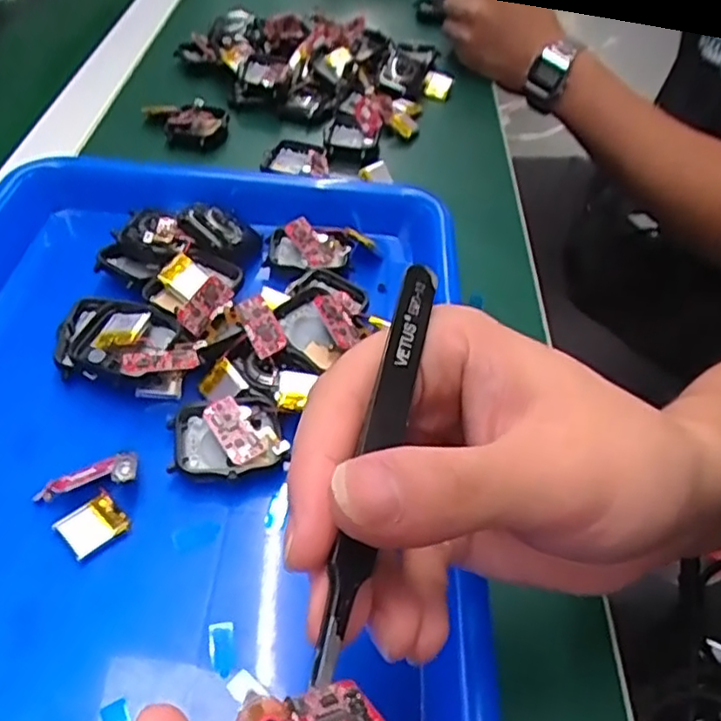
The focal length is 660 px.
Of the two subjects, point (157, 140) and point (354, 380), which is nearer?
point (354, 380)

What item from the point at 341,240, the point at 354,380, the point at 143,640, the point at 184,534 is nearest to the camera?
the point at 354,380

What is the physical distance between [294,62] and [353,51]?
2.09 inches

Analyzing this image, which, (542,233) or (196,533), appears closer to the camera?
(196,533)

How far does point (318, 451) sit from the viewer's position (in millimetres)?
155

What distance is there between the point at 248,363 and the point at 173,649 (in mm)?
125

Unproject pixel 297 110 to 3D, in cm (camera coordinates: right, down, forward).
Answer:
(-4.8, -19.2, 51.2)

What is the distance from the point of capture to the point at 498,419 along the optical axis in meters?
0.174

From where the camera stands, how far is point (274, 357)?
0.991 feet

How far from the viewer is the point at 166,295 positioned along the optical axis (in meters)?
0.325

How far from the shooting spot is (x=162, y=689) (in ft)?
0.706

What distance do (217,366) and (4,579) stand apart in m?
0.116

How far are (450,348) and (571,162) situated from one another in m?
0.796

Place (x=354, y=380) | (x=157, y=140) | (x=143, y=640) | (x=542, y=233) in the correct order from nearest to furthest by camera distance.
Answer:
(x=354, y=380) < (x=143, y=640) < (x=157, y=140) < (x=542, y=233)

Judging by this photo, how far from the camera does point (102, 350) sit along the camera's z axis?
0.956ft

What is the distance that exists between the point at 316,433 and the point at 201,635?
113mm

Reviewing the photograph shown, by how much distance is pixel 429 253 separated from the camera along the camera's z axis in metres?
0.388

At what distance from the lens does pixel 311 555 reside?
14.4cm

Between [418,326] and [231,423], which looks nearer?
[418,326]

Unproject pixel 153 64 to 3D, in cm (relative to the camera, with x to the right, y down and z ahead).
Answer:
(-16.9, -24.2, 54.3)

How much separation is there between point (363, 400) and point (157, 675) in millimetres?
127

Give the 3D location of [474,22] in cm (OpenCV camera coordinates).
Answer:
(10.0, -29.5, 58.5)

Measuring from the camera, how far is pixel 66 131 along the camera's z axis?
0.461 metres
